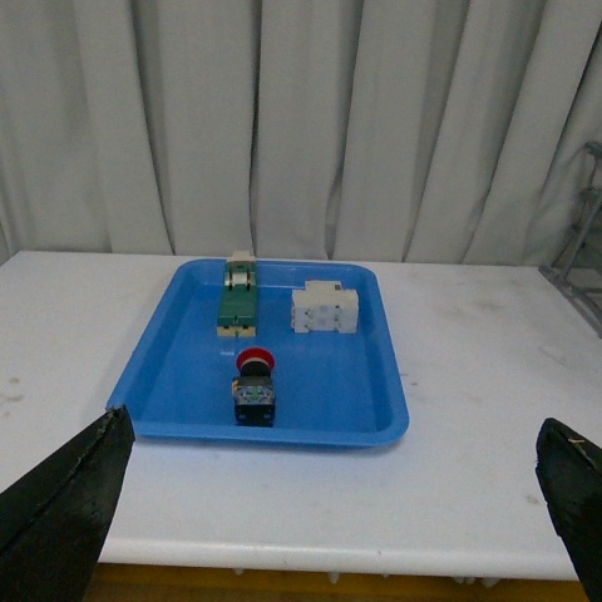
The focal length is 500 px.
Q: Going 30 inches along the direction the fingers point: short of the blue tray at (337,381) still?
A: no
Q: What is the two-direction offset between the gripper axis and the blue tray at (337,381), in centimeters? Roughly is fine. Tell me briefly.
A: You'd move 5 centimeters right and 26 centimeters down.
